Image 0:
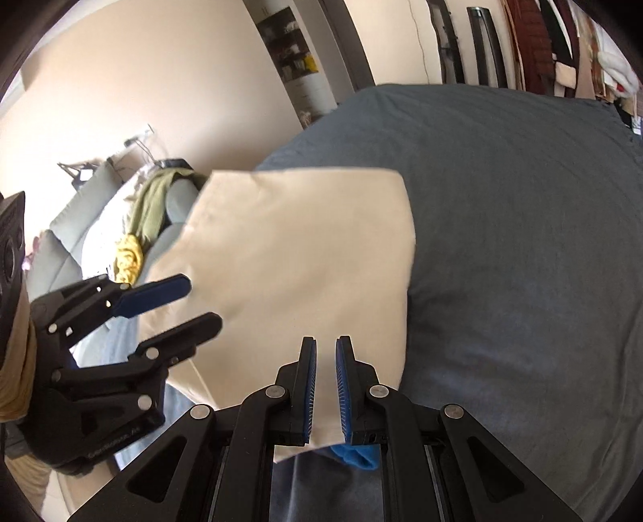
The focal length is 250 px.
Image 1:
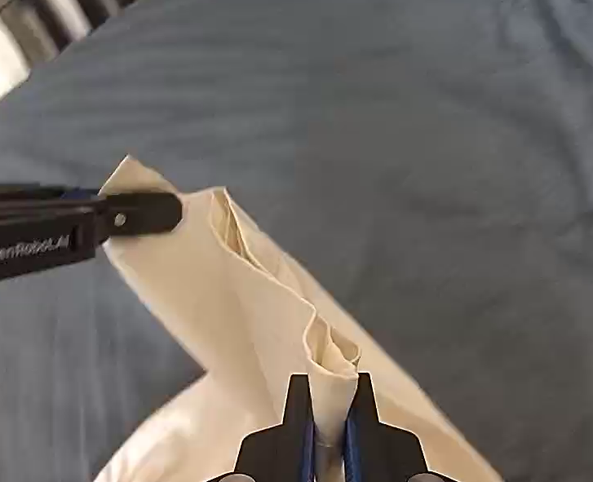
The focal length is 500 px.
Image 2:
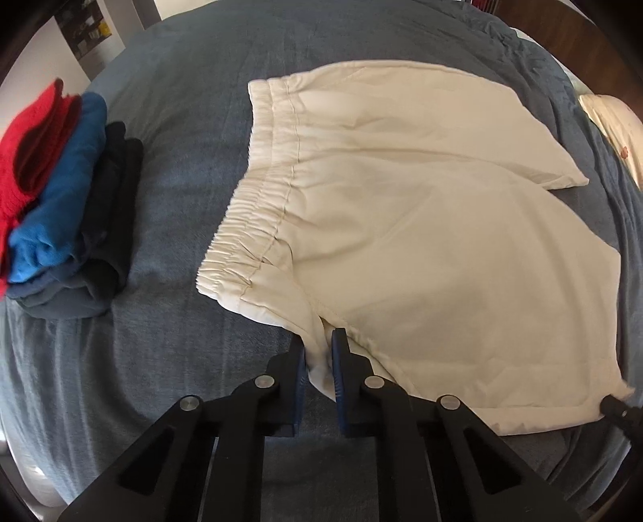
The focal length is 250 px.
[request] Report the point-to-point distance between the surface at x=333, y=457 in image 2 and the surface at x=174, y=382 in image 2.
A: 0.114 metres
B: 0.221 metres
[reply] A
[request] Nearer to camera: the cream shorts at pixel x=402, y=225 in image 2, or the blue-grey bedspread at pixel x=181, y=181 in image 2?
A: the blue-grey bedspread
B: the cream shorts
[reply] B
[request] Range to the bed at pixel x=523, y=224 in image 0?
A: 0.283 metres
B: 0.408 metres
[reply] A
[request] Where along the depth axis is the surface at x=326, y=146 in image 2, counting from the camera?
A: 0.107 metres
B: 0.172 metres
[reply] B
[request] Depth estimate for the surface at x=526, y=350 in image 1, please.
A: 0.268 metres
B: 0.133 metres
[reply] A
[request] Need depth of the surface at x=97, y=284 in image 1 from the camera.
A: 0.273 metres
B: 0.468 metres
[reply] B
